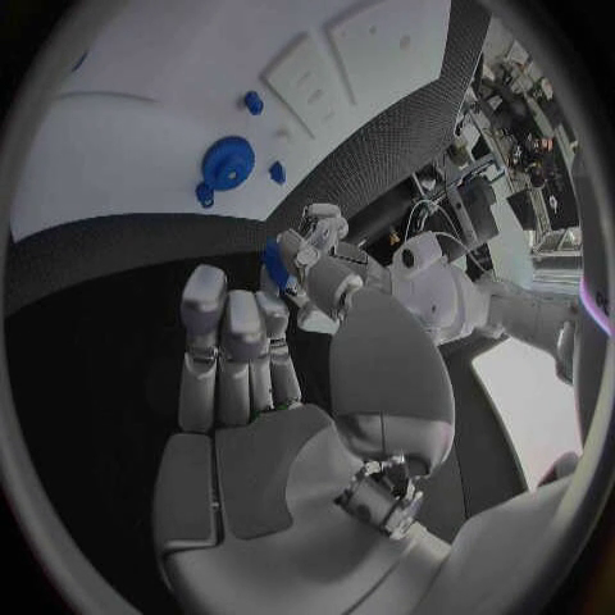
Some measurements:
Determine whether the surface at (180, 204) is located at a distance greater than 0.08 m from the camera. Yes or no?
yes
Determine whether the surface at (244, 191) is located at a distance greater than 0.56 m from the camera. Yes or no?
no
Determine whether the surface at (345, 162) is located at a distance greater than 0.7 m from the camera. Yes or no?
no
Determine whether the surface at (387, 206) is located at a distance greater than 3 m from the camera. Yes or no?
no
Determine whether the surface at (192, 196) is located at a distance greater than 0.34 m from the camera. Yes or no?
no
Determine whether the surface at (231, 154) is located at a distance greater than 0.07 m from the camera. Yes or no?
yes
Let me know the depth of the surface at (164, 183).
The surface at (164, 183) sits about 0.131 m away.
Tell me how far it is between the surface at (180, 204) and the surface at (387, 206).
Approximately 1.427 m.
